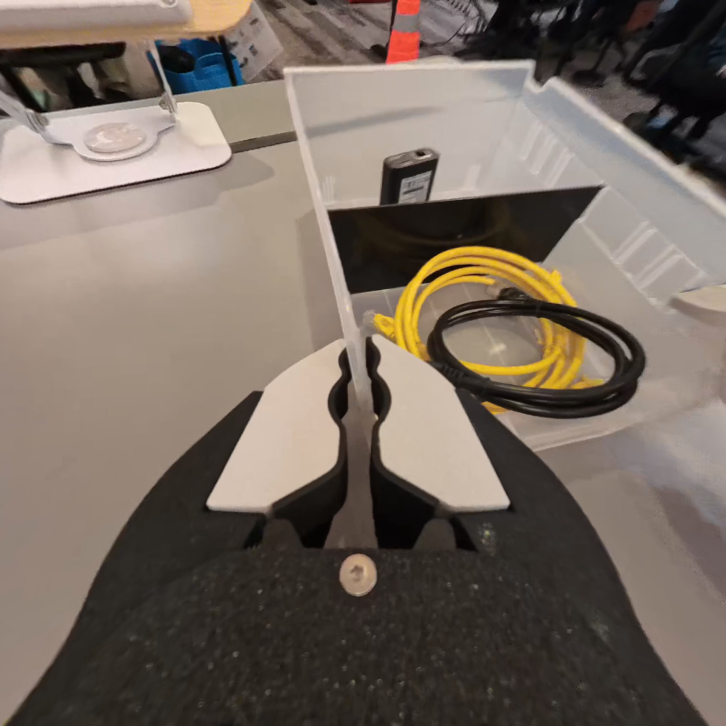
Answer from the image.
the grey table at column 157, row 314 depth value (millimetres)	239
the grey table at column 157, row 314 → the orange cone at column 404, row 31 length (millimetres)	1900
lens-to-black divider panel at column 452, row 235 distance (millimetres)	218
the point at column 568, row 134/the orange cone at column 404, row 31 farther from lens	orange cone at column 404, row 31
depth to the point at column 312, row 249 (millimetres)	285
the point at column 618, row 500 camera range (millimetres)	186
